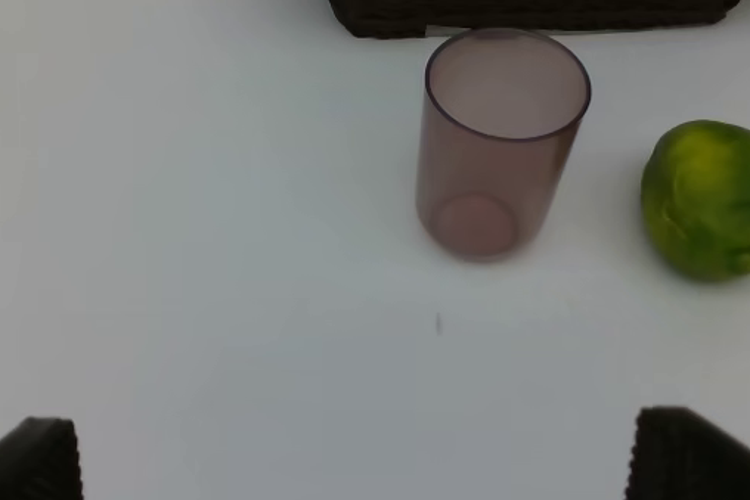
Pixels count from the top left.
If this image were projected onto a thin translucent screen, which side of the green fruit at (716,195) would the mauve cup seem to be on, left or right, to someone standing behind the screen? right
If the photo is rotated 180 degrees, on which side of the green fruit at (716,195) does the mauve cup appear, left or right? right
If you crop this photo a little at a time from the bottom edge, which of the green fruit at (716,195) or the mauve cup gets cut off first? the green fruit
